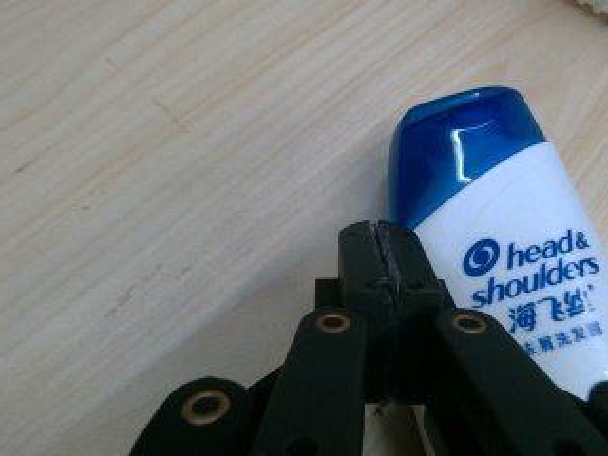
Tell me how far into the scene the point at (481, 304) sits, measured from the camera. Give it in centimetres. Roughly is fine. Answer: About 10 centimetres.
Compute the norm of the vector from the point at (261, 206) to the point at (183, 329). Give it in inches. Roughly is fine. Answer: About 2 inches.
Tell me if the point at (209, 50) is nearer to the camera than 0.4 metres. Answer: Yes.
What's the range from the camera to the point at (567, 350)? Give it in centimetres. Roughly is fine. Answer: About 9 centimetres.
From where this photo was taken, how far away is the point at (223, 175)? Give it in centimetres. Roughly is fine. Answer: About 14 centimetres.
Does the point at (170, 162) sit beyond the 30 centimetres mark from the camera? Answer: No.
